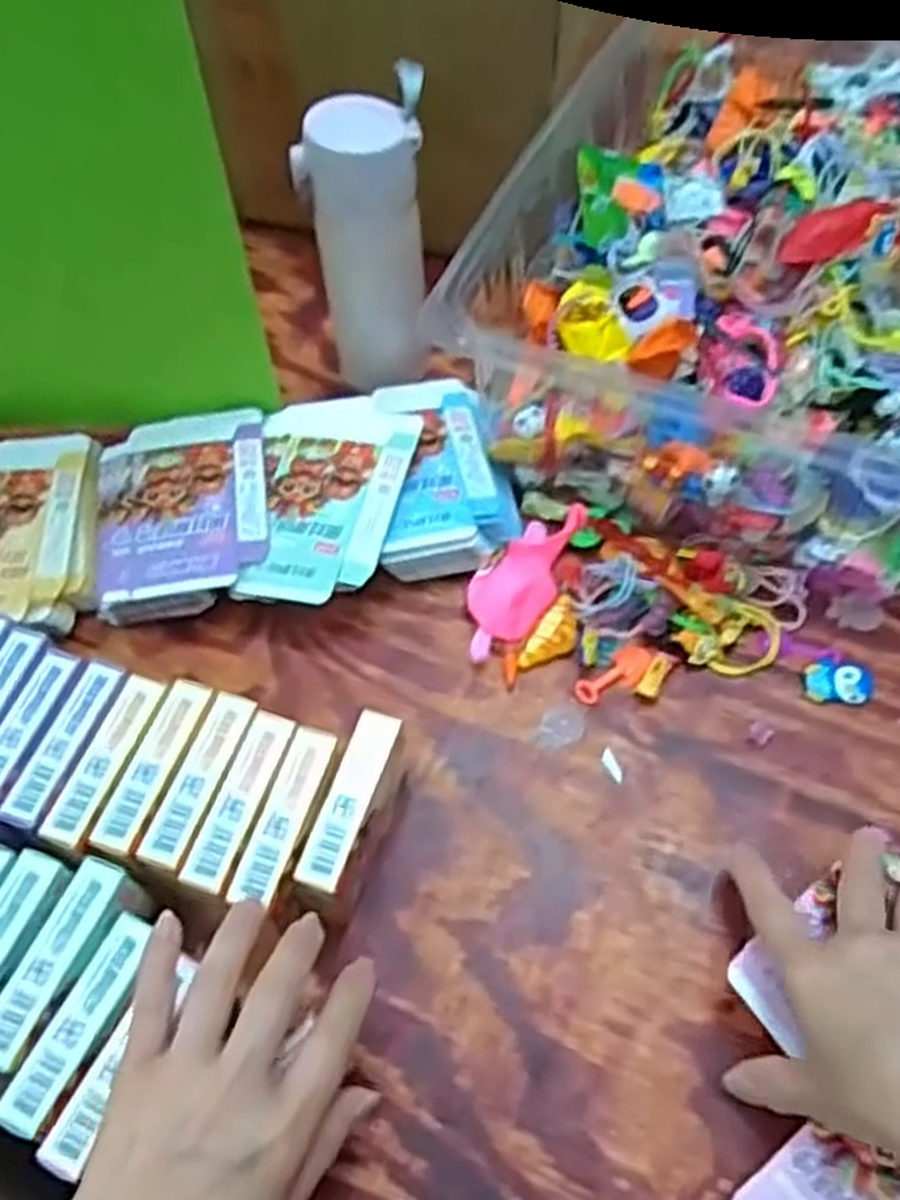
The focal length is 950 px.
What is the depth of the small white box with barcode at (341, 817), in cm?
48.6
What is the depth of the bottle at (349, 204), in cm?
62.0
